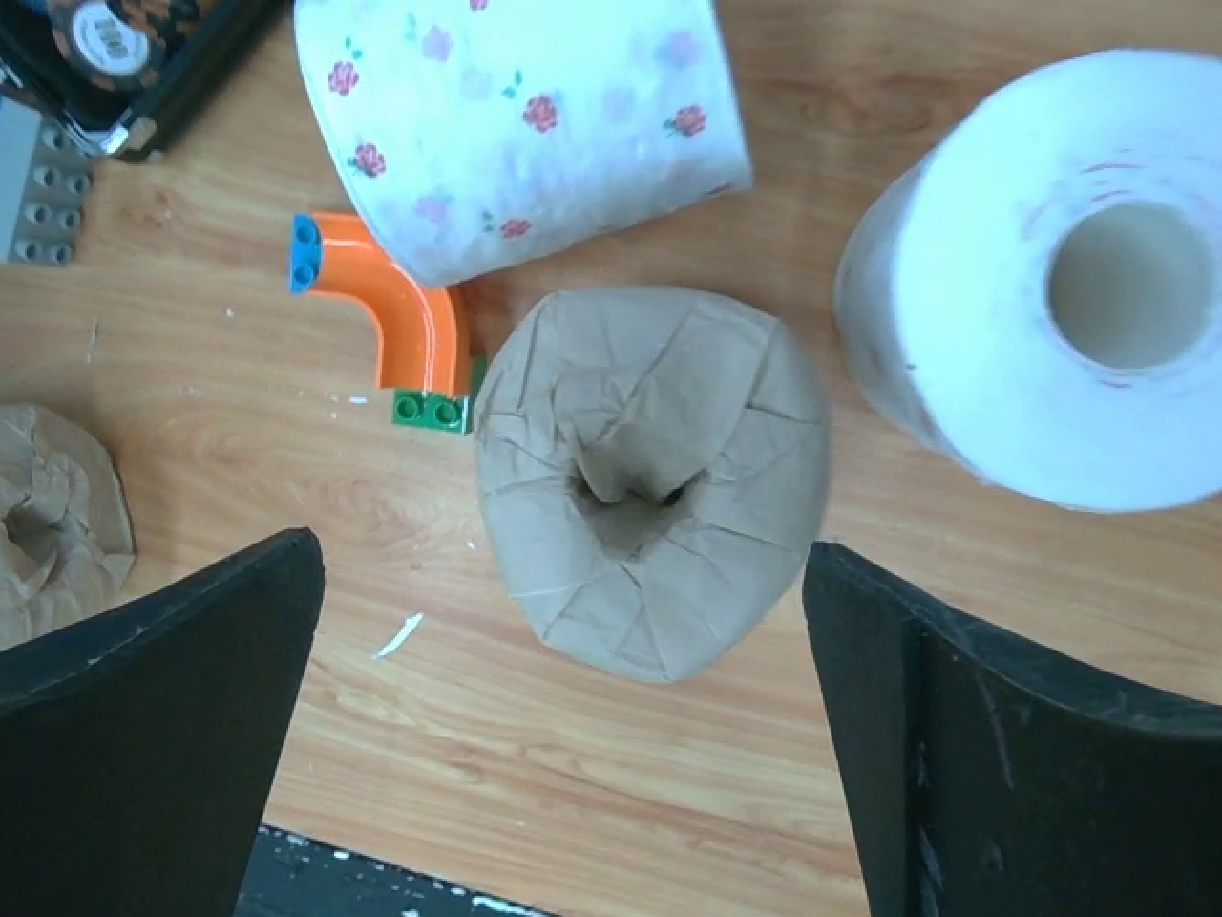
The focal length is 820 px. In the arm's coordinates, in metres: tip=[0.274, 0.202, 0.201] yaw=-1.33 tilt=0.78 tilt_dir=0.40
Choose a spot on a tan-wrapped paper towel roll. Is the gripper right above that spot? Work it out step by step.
Tan-wrapped paper towel roll: at (652, 409)
Where the gripper would land: (619, 485)
Gap right in the image ≈ 0.011 m
Gap up in the image ≈ 0.022 m
Image right, in the arm's axes = (cos(yaw), sin(yaw)) = (cos(-1.33), sin(-1.33)) = (0.238, -0.971)
Image up, in the arm's axes = (-sin(yaw), cos(yaw)) = (0.971, 0.238)
Move = gap right × image right + gap up × image up = 0.011 × (0.238, -0.971) + 0.022 × (0.971, 0.238) = (0.024, -0.005) m
Goal = tip + move = (0.274, 0.202) + (0.024, -0.005) = (0.298, 0.197) m
Length of the move = √(0.024² + (-0.005)²) = 0.025 m
Lined up (within 0.02 m)? 0.025 ≥ 0.02, so no
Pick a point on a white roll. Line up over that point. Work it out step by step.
White roll: at (1114, 276)
Where the gripper would land: (619, 485)
Gap right in the image ≈ 0.126 m
Gap up in the image ≈ 0.055 m
Image right, in the arm's axes = (cos(yaw), sin(yaw)) = (cos(-1.33), sin(-1.33)) = (0.238, -0.971)
Image up, in the arm's axes = (-sin(yaw), cos(yaw)) = (0.971, 0.238)
Move = gap right × image right + gap up × image up = 0.126 × (0.238, -0.971) + 0.055 × (0.971, 0.238) = (0.083, -0.109) m
Goal = tip + move = (0.274, 0.202) + (0.083, -0.109) = (0.357, 0.093) m
Length of the move = √(0.083² + (-0.109)²) = 0.137 m
Lined up to begin with (within 0.02 m)? 0.137 ≥ 0.02, so no
